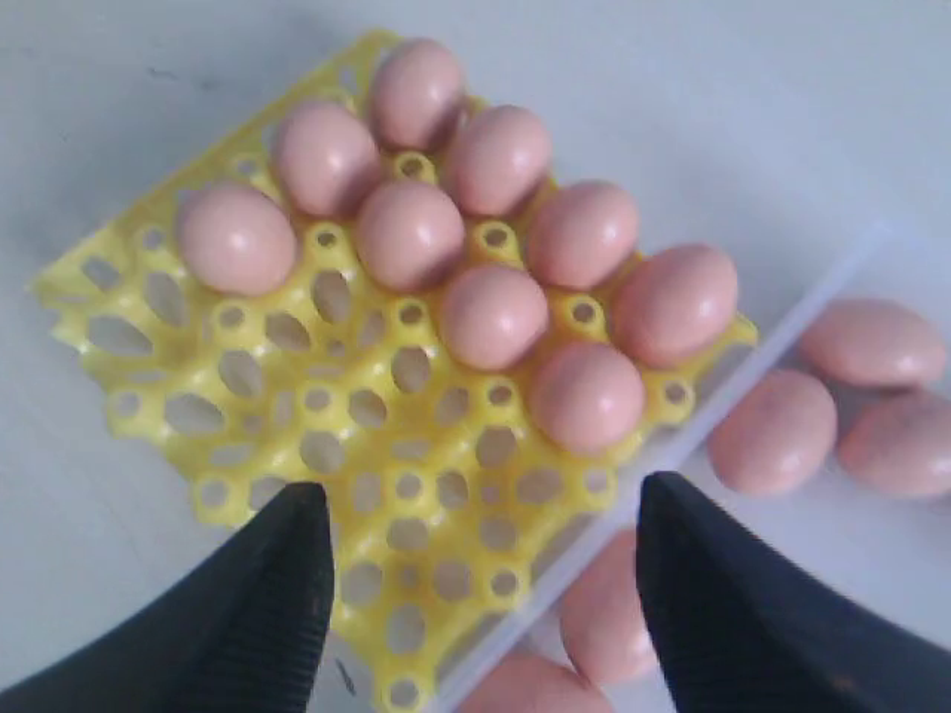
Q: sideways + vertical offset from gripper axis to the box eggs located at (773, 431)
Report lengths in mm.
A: The gripper should go 114 millimetres right and 61 millimetres down.
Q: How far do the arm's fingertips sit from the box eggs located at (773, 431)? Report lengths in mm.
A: Close to 194 millimetres.
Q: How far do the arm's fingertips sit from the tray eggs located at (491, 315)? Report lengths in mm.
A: Close to 147 millimetres.
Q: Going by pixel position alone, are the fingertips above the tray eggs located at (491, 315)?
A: No.
